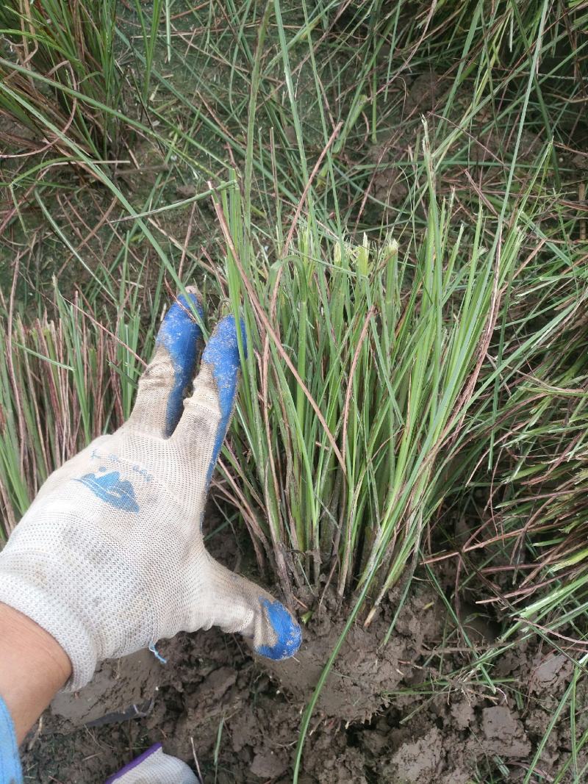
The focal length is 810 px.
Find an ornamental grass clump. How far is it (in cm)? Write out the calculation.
Location: (355, 389)
Edge pixels: (314, 594), (431, 179)
Size in pixels = √((431 - 314)² + (594 - 179)²) = 431 px
Real size ≈ 24.0 cm
Depth = focal length · real size / size in pixels = 810 · 24.0 / 431 = 45.1 cm
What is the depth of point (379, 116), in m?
0.616
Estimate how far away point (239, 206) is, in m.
0.375
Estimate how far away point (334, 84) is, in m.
0.617
